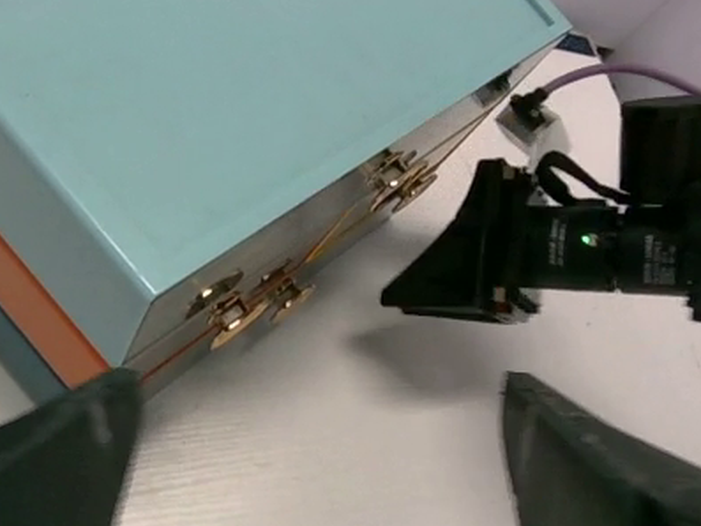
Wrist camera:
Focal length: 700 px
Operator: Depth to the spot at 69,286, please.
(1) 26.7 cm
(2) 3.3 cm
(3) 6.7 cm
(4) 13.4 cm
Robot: 1
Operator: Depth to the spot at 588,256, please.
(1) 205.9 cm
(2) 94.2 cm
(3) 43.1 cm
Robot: 3
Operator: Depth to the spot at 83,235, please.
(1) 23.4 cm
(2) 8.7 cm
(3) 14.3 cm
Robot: 1
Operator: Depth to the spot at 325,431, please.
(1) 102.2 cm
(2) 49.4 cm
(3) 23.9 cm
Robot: 2
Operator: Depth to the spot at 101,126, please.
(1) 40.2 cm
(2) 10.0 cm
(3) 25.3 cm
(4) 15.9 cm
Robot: 3
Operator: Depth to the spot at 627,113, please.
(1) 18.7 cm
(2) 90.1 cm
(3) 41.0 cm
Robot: 3
